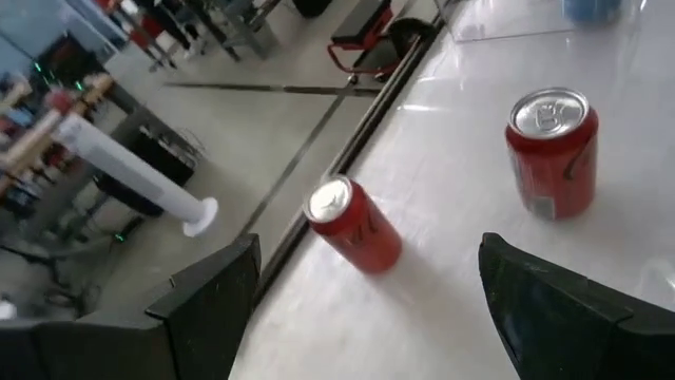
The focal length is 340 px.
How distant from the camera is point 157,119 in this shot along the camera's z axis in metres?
2.720

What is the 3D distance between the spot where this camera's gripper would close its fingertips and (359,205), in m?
0.220

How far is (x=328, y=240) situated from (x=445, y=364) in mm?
160

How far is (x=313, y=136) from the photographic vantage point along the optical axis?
2.266 meters

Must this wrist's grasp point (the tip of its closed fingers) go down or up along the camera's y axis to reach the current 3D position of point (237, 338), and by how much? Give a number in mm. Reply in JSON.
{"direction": "down", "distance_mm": 19}

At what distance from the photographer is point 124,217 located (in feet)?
9.417

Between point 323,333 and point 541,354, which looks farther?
point 323,333

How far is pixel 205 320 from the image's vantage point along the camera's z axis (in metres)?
0.071

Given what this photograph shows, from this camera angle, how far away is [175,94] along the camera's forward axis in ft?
14.092

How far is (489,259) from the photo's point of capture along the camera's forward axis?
3.77 inches

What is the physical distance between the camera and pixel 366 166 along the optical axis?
52.2 centimetres

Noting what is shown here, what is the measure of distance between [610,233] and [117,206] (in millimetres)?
3521

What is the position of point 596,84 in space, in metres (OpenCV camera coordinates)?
(0.307, -0.130, 0.405)

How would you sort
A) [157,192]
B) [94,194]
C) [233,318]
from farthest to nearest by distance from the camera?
[94,194]
[157,192]
[233,318]

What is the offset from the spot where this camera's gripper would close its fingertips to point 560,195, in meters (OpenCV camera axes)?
(0.185, -0.017, 0.190)

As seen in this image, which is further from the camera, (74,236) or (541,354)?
(74,236)

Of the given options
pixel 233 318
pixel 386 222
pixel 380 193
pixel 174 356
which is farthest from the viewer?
pixel 380 193

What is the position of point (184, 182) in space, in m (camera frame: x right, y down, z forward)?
(-1.271, -0.090, 2.777)

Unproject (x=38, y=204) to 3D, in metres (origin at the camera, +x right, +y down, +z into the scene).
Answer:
(-2.434, 0.090, 2.728)

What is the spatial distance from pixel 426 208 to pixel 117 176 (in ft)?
6.699

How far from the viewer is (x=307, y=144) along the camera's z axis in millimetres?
2253

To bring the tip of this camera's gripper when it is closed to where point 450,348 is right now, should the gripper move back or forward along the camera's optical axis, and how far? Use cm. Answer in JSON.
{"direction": "forward", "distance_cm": 21.3}

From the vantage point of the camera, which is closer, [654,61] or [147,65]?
[654,61]

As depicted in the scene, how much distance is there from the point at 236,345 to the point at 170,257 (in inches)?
99.53

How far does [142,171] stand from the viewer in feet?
6.555

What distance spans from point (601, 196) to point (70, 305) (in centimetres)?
339.6

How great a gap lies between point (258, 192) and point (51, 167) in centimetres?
187.1
